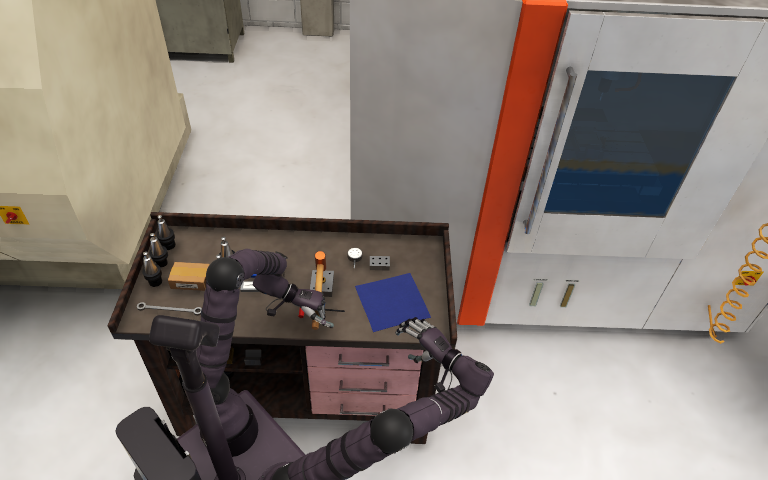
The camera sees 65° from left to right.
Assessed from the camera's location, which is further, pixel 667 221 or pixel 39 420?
pixel 39 420

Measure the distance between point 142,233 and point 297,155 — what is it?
1165 millimetres

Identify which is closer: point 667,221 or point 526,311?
point 667,221

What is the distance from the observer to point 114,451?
103.68 inches

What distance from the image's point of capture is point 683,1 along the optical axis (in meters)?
1.934

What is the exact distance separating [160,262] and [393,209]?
100.7 cm

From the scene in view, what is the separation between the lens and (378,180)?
2.618 metres

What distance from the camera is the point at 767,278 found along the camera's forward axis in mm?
2802

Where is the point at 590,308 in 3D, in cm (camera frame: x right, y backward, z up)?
(101.7, -298.4, -33.7)

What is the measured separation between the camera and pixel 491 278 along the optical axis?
9.197 ft

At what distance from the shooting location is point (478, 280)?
281.5 cm

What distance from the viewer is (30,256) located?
2.887 metres

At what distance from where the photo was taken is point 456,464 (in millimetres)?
2649

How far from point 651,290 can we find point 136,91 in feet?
8.806

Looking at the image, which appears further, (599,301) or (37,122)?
(599,301)

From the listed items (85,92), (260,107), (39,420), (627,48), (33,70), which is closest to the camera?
(627,48)

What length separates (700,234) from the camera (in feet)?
8.334

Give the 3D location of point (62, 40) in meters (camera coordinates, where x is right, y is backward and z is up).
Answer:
(-1.215, -2.289, 0.754)

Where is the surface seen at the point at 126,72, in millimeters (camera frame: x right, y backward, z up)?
(-1222, -2875, 795)

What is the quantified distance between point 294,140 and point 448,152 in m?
2.073

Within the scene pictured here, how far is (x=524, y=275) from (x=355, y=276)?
932 millimetres

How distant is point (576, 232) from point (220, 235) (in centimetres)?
146.3

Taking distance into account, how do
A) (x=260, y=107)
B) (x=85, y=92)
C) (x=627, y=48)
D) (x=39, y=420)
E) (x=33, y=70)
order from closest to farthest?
(x=627, y=48), (x=33, y=70), (x=85, y=92), (x=39, y=420), (x=260, y=107)
